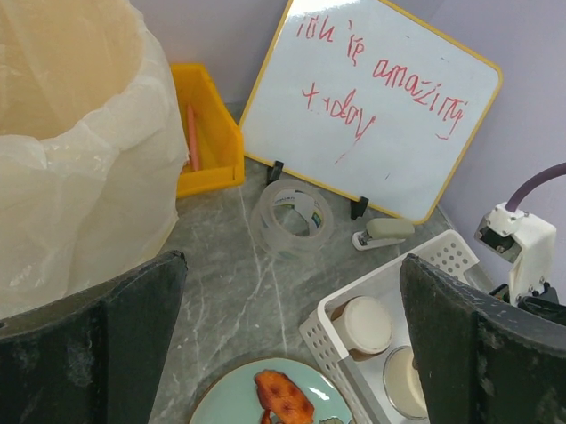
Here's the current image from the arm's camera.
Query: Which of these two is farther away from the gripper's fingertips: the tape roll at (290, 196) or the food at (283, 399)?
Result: the tape roll
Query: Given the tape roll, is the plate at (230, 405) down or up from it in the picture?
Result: down
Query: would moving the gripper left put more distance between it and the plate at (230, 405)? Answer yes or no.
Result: no
